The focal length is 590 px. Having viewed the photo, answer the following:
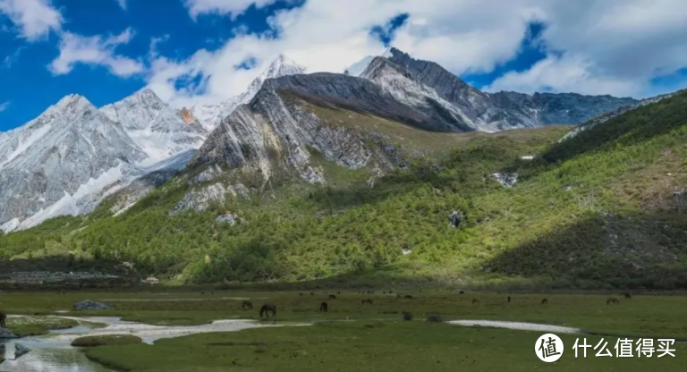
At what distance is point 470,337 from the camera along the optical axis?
201ft

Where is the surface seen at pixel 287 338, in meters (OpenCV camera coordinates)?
(-5.97, 16.28, 62.88)

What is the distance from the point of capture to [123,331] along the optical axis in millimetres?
72000

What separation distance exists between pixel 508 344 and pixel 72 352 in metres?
40.5

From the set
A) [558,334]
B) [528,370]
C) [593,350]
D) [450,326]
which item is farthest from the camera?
[450,326]

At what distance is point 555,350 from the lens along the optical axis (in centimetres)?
4741

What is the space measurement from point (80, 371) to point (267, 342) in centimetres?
1968

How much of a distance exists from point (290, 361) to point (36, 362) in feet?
69.3

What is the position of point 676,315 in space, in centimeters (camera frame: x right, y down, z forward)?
(4456, 1728, 7875)

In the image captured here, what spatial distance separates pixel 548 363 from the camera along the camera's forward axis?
44375mm

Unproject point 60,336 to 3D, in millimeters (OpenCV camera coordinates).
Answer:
(-32000, 17036, 66562)

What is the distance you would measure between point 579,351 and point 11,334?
5798cm

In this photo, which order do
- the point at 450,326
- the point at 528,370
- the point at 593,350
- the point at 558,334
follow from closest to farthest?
the point at 528,370 < the point at 593,350 < the point at 558,334 < the point at 450,326

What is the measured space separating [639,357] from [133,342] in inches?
1830

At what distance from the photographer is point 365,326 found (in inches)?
2891

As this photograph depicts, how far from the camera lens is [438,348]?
54125 millimetres

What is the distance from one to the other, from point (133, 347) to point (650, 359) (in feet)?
147

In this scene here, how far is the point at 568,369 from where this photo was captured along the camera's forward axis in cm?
4166

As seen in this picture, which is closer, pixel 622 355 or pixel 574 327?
pixel 622 355

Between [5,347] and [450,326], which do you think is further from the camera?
[450,326]

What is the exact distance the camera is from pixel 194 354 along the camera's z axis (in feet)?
169

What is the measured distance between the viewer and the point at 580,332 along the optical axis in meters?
64.5

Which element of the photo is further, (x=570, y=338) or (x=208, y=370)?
(x=570, y=338)
